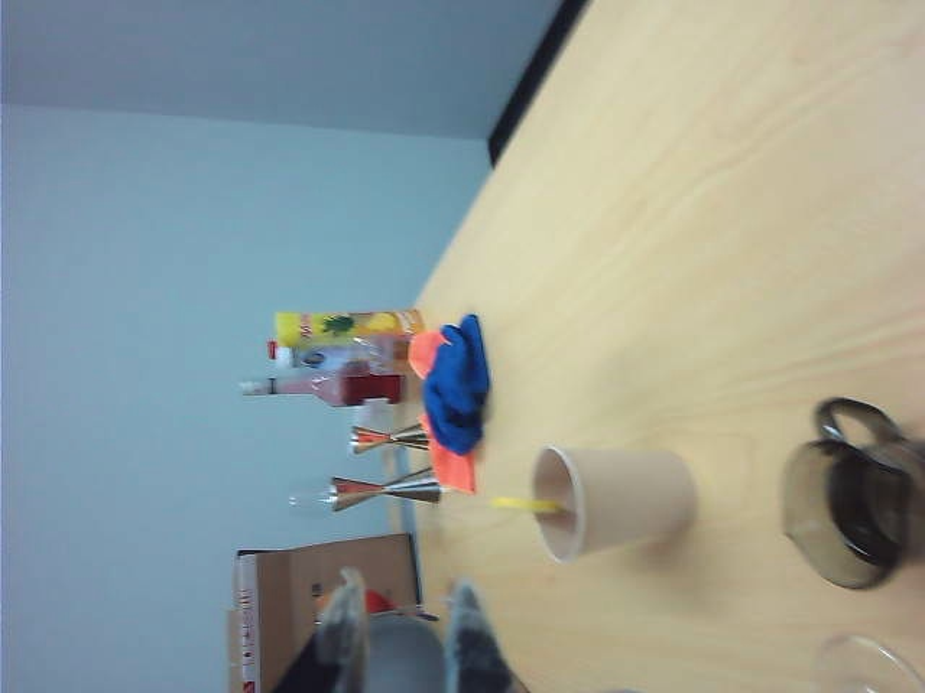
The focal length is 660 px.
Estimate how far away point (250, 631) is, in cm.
105.9
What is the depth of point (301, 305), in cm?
221.3
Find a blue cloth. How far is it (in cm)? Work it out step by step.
Pixel: (457, 383)
Endpoints: (456, 328), (456, 452)
Size in pixels = 452 - 328 = 124 px
Real size ≈ 15.9 cm
Distance from the camera = focal length * real size / size in pixels = 660 * 15.9 / 124 = 84.6 cm
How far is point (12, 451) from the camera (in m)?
1.74
